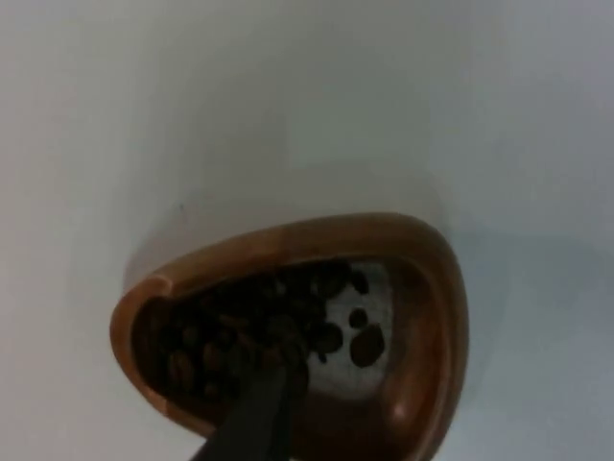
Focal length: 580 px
Find the distance between the cup near (412, 316) and the camera. Answer in a sentence. Answer: The camera sees the cup near (412, 316) at a depth of 15.8cm.
From this vantage point, how far off is point (286, 127)? Answer in a sentence. Answer: The distance from the camera to point (286, 127) is 16.3cm.
Depth of point (370, 101) from the viewer? Answer in a sentence. Answer: Looking through the camera, point (370, 101) is about 16.1cm away.
Can you measure the cup near (412, 316) to point (370, 101)? Answer in a sentence. Answer: The real-world distance between the cup near (412, 316) and point (370, 101) is approximately 6.0cm.
Please determine how far apart point (286, 127) and point (188, 102) are. Answer in a sentence. Answer: The estimated distance from point (188, 102) to point (286, 127) is 2.8cm.
Tell me the distance from the camera to point (531, 186). Answer in a sentence. Answer: The distance from the camera to point (531, 186) is 16.5cm.
Estimate the camera's range to point (188, 102). Answer in a sentence. Answer: The camera depth at point (188, 102) is 16.2cm.
